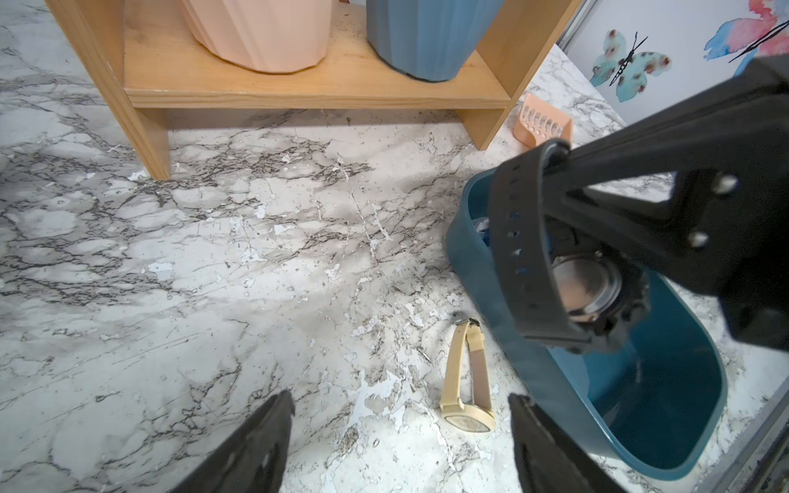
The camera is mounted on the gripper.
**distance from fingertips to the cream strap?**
0.162 metres

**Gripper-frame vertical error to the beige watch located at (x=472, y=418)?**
0.093 metres down

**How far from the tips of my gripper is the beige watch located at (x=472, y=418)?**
0.121 metres

